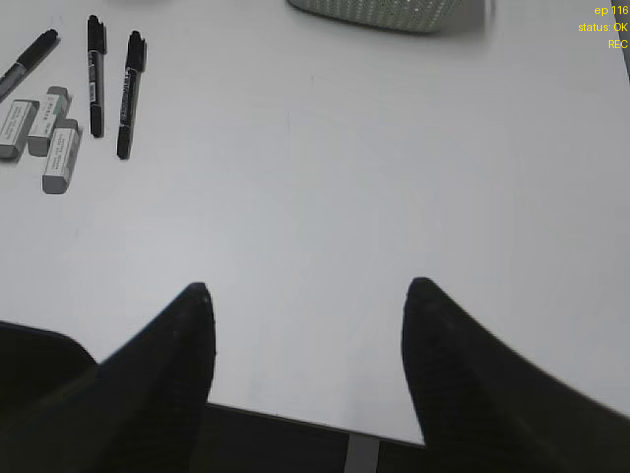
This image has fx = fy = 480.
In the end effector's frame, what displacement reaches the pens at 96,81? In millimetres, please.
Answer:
left 177, then up 8, then forward 332
